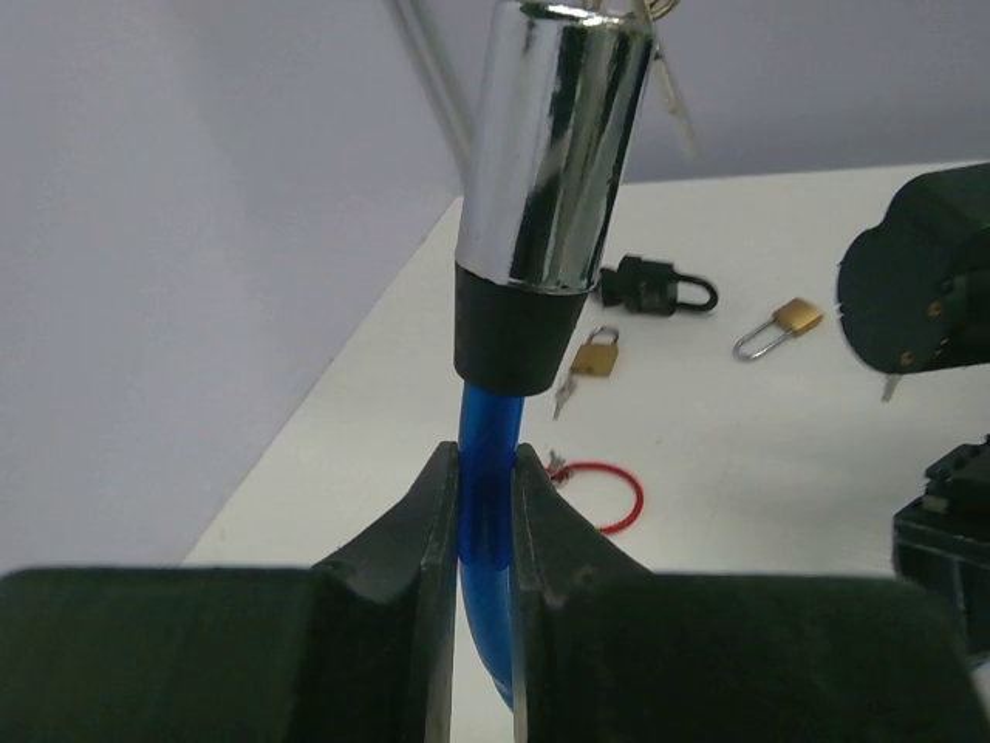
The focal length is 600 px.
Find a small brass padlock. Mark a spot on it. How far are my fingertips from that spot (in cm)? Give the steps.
Where the fingertips would meet: at (483, 456), depth ≈ 14.9 cm
Small brass padlock: at (596, 356), depth ≈ 54.7 cm
Ahead = object depth − fingertip depth = 54.7 − 14.9 = 39.8 cm
Right of the fingertips ≈ 9.2 cm
Down from the fingertips ≈ -4.1 cm
Total distance = √(ahead² + right² + down²) = √(39.8² + 9.2² + (-4.1)²) = 41.1 cm
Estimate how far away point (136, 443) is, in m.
0.525
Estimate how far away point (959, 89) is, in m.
0.564
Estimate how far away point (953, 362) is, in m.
0.207
